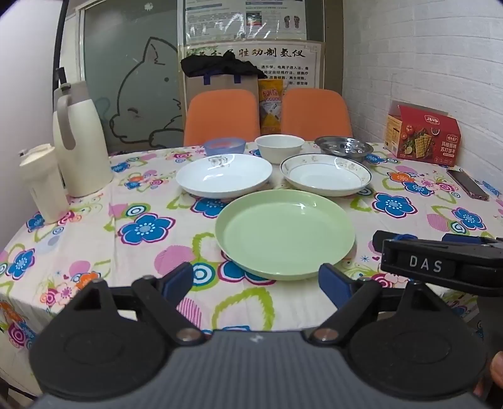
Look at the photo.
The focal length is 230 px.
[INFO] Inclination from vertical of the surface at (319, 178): 89 deg
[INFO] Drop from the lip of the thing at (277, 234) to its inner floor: 0.6 in
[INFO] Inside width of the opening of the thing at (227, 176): 6.6 in
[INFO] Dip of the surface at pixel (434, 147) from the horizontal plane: 89 deg
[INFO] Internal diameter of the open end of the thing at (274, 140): 4.0 in
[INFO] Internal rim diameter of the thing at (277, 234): 6.7 in
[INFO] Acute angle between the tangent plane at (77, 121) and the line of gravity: 7 deg
